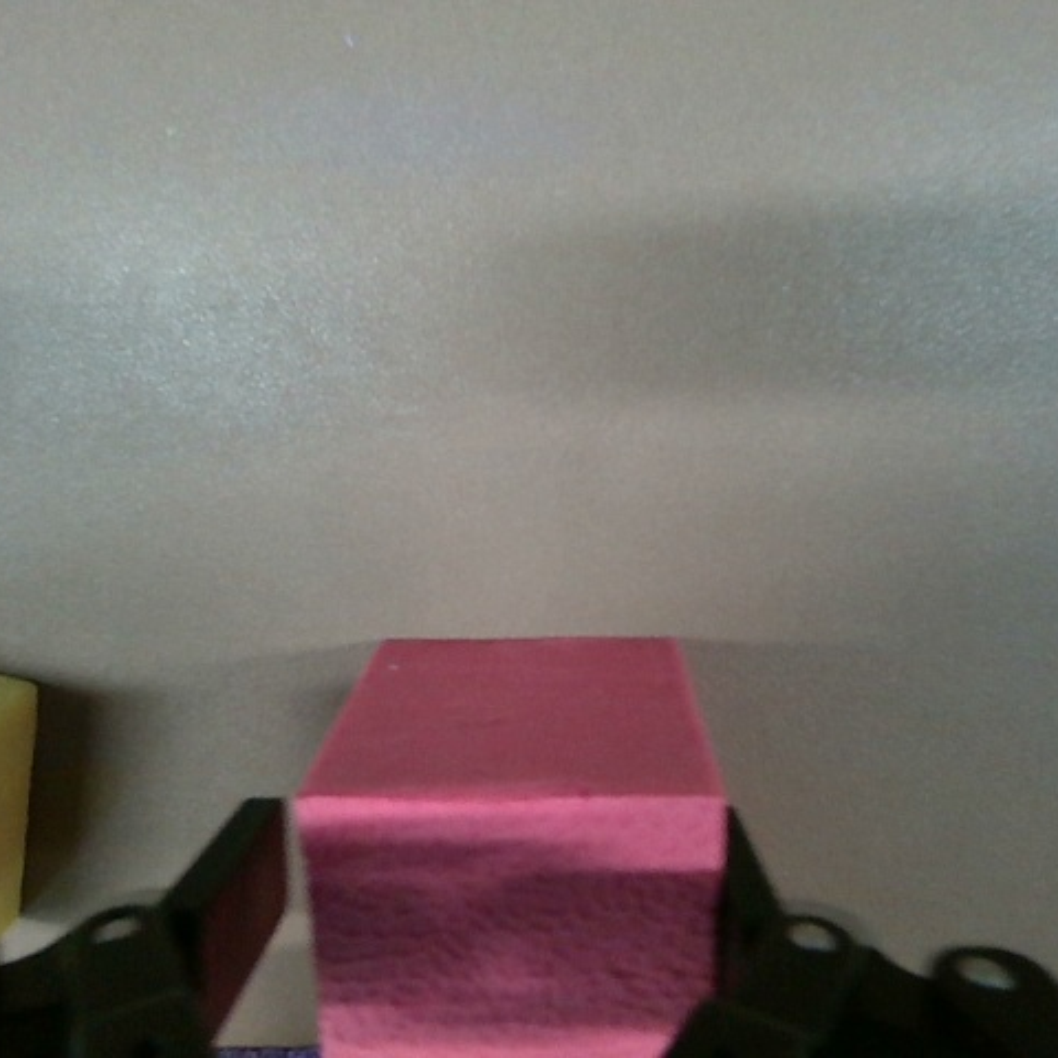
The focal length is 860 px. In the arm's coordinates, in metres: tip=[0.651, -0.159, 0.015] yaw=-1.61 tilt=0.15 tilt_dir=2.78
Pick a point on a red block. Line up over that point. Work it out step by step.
Red block: pixel (516, 884)
Going straight down, the gripper lands at: (489, 861)
Error right in the picture ≈ 0.009 m
Error up in the picture ≈ 0.020 m (as if seen from straight overhead; perspective puts the point's pixel below the landing spot)
Picture right, in the arm's axes = (cos(yaw), sin(yaw)) = (cos(-1.61), sin(-1.61)) = (-0.039, -0.999)
Picture up, in the arm's axes = (-sin(yaw), cos(yaw)) = (0.999, -0.039)
Move = error right × picture right + error up × picture up = 0.009 × (-0.039, -0.999) + 0.020 × (0.999, -0.039) = (0.020, -0.010) m
Goal = tip + move = (0.651, -0.159) + (0.020, -0.010) = (0.671, -0.169) m
Length of the move = √(0.020² + (-0.010)²) = 0.022 m
Lined up to begin with (within 0.02 m)? 0.022 ≥ 0.02, so no
